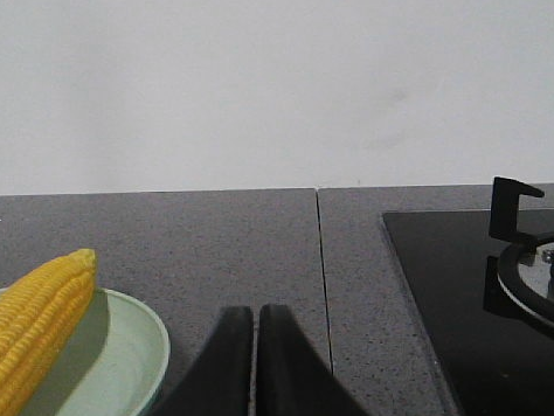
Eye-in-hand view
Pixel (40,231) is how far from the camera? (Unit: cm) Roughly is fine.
roughly 55 centimetres
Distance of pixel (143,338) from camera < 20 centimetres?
no
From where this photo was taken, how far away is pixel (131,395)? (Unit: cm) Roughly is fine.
roughly 29 centimetres
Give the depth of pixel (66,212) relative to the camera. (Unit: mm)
roughly 607 millimetres
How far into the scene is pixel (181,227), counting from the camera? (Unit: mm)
roughly 555 millimetres
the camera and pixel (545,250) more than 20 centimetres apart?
yes
